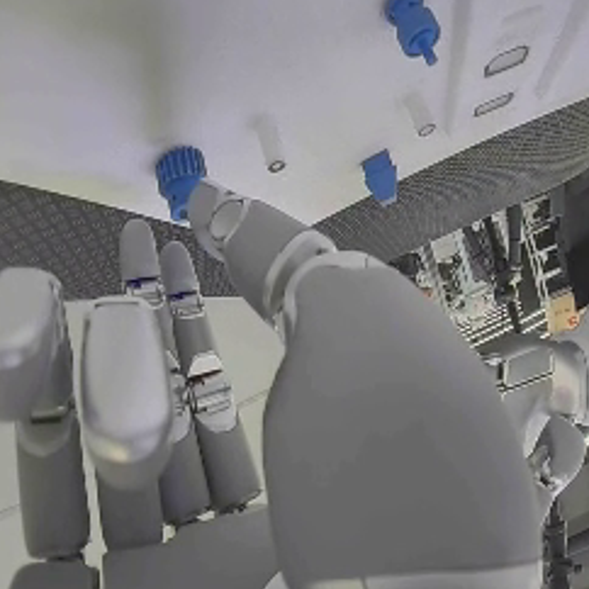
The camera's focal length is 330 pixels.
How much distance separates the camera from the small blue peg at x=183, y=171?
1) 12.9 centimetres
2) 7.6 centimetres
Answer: 1
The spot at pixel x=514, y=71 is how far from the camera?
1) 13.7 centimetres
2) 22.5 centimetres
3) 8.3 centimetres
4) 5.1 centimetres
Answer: 1
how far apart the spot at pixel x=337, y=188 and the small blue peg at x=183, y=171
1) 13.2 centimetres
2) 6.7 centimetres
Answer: 1
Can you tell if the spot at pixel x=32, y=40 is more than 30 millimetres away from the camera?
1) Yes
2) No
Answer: 1
